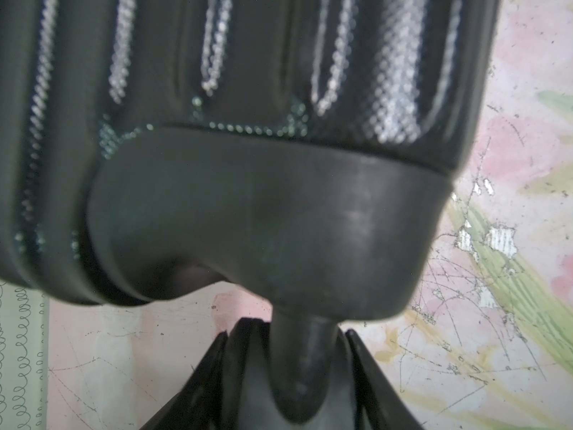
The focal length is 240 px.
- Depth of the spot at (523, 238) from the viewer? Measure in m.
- approx. 0.221 m
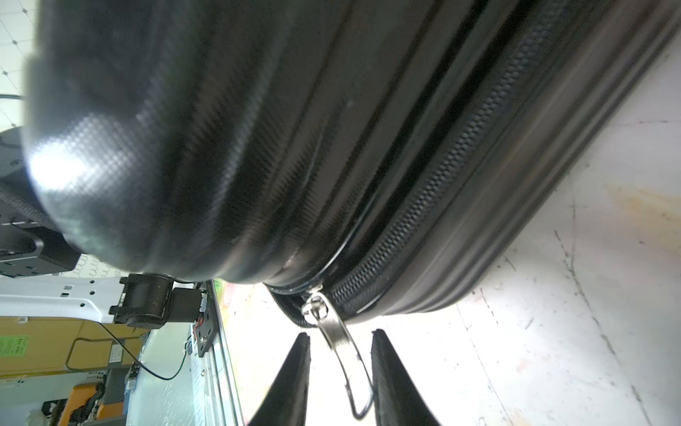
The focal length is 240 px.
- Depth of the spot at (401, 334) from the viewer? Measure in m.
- approx. 0.193 m
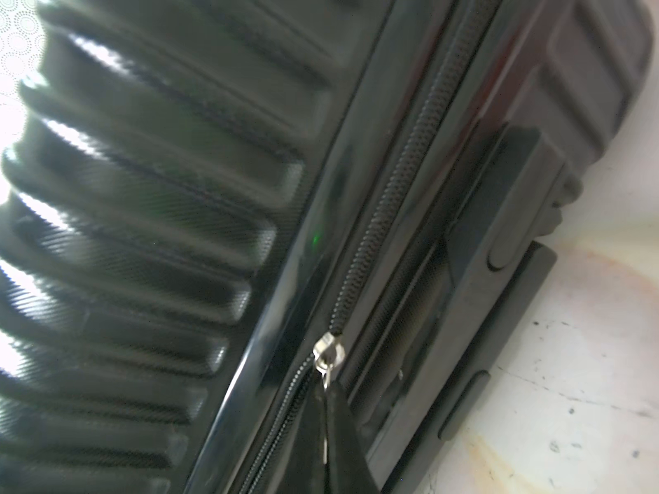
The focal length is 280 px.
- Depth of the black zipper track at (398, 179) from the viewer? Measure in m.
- approx. 0.084 m
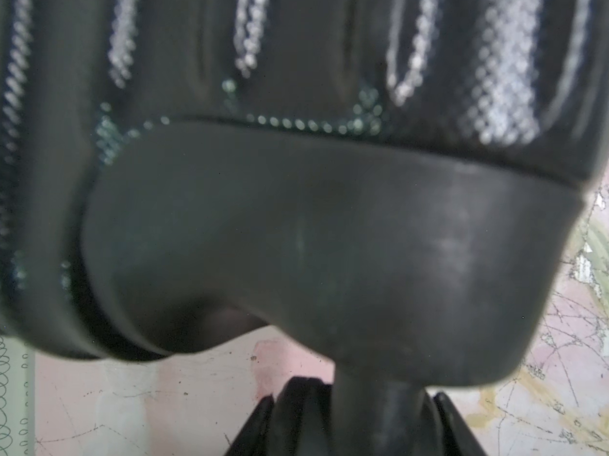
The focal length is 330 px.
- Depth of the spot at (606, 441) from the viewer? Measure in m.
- approx. 0.206 m
